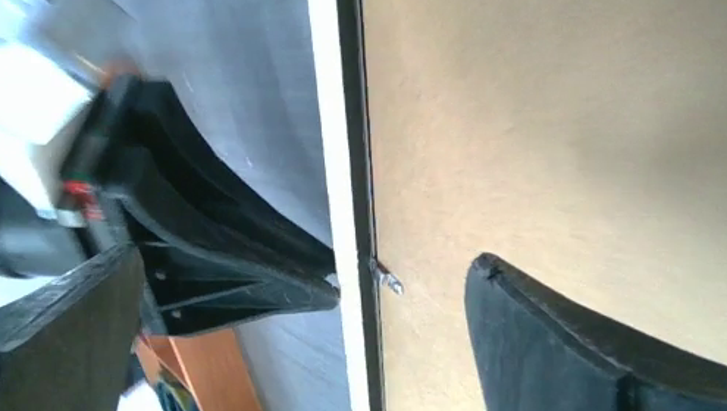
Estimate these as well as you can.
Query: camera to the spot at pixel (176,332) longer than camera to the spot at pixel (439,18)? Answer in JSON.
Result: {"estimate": true}
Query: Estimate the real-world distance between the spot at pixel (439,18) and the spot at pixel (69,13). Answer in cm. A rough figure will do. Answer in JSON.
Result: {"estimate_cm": 12}
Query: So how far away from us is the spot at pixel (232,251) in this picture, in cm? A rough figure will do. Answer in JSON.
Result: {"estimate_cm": 26}
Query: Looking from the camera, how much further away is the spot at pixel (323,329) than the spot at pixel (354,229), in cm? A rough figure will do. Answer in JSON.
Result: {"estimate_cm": 10}
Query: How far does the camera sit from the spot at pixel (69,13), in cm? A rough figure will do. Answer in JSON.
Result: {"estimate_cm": 19}
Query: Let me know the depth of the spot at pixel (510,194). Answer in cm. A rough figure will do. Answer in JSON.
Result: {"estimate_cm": 21}
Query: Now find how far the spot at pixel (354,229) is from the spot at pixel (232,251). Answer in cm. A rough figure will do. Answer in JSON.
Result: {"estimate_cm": 5}
